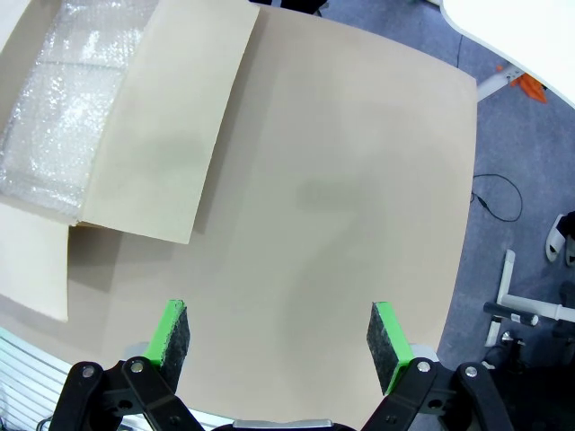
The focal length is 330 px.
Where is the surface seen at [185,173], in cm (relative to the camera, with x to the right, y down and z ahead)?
(-11.4, -5.4, 34.8)

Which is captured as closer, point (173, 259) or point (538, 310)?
point (173, 259)

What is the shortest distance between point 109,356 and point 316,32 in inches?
22.05

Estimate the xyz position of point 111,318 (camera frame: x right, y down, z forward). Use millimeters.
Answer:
(-240, 131, 385)

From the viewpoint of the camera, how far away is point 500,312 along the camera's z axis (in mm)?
1284

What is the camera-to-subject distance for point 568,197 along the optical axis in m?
1.505

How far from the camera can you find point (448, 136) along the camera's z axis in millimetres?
443

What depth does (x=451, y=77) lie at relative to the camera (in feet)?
1.480

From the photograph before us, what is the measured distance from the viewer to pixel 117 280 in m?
0.388

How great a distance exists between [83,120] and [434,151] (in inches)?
20.30

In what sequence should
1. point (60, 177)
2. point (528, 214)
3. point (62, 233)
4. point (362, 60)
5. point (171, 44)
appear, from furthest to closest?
1. point (528, 214)
2. point (362, 60)
3. point (60, 177)
4. point (171, 44)
5. point (62, 233)

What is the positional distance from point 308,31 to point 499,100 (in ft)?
5.346

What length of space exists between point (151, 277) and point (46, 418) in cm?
52.6

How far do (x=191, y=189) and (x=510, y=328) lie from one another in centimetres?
179.0

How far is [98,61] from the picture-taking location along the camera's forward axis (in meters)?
0.385

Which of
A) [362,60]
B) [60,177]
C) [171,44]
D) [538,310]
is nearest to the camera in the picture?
[171,44]

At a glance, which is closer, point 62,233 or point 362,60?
point 62,233

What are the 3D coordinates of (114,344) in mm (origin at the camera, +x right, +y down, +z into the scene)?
(-240, 169, 383)

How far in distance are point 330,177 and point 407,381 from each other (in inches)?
13.89

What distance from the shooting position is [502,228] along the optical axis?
143.8 cm

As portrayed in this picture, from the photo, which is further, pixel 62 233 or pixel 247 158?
pixel 247 158

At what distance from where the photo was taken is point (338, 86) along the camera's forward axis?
1.410ft

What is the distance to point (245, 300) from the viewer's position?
404 millimetres
